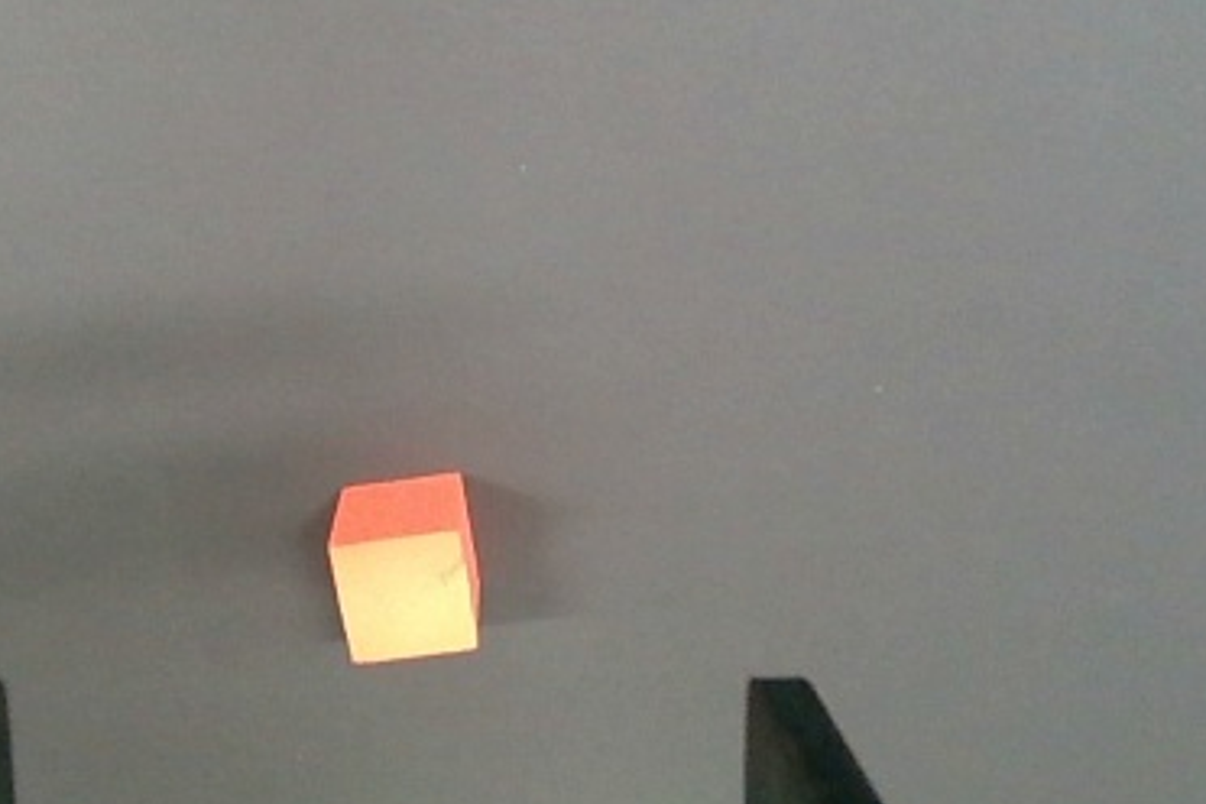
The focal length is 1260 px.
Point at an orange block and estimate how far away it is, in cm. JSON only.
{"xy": [403, 552], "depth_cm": 56.3}
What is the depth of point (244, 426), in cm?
61.3
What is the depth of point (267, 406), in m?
0.609
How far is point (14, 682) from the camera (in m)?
0.659
